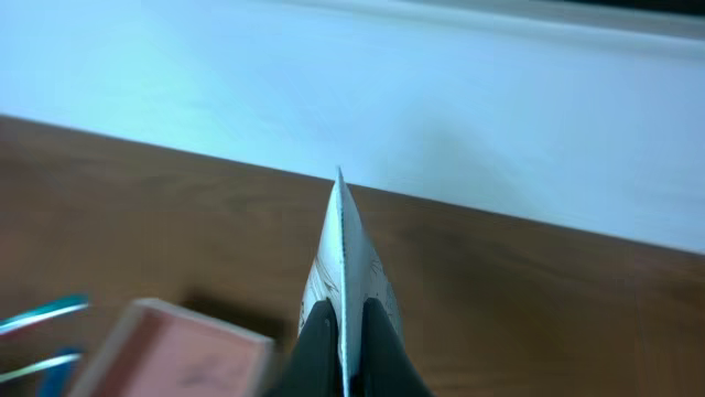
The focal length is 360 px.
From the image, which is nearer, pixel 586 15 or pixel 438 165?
pixel 586 15

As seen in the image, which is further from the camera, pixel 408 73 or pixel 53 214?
pixel 53 214

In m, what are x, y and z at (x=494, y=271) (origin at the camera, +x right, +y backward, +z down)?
(0.257, -0.633, 0.133)

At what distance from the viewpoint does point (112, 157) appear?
2.566ft

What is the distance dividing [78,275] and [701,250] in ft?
3.65

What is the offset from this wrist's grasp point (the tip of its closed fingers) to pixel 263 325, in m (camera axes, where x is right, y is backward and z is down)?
(-0.137, -0.477, 0.172)

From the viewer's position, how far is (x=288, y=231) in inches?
26.68

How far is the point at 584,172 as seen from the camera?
1.853ft

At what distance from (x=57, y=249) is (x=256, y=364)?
436 millimetres

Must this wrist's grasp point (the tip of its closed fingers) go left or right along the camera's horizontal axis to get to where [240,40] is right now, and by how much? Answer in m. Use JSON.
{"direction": "left", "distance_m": 0.160}

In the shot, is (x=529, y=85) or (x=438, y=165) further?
(x=438, y=165)

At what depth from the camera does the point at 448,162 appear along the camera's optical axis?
0.62 metres

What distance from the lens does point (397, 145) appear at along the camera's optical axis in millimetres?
619

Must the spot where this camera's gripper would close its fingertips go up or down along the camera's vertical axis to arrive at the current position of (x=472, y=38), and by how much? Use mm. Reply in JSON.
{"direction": "up", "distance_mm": 235}

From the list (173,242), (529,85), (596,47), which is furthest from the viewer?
(173,242)

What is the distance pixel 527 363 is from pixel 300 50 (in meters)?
0.58

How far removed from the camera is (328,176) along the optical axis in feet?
2.42

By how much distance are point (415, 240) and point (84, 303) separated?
1.890 feet

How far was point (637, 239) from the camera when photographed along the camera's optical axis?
65.8 cm

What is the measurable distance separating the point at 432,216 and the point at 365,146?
0.643 feet

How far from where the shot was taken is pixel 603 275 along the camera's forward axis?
0.63m

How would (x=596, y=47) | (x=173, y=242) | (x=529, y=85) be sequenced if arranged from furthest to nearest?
(x=173, y=242), (x=529, y=85), (x=596, y=47)

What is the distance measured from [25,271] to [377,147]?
653 mm

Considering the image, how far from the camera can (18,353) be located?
54.1cm

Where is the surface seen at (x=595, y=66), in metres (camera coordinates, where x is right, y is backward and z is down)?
(0.305, -0.438, -0.161)

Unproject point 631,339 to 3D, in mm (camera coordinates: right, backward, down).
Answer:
(450, -564, 226)

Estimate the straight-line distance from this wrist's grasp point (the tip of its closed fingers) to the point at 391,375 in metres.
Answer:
0.04
